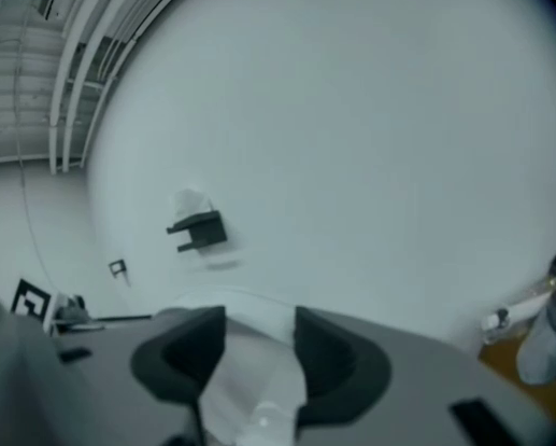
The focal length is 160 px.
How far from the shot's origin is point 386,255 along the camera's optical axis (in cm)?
32.7

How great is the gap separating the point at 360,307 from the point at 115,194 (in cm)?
152.5

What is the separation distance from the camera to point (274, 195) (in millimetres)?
403

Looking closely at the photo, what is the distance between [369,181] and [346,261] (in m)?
0.182

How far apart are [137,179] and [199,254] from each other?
599 mm

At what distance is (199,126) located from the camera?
45.9 cm

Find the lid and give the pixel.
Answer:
[253, 390]

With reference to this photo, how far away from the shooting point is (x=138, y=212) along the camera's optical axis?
69.7cm

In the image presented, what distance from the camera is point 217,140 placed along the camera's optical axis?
0.440 metres

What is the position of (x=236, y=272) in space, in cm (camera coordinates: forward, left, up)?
(48.6, 13.1, -15.6)

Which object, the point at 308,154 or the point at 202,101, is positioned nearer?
the point at 308,154

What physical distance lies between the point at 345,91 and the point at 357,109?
0.053 m

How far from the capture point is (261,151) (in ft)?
1.302

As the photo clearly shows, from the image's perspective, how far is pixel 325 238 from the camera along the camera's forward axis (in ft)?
1.222

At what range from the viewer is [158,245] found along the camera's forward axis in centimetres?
64.8

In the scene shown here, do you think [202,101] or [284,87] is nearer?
[284,87]

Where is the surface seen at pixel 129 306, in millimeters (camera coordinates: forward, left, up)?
(1123, 1489, -858)

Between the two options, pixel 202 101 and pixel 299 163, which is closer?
pixel 299 163
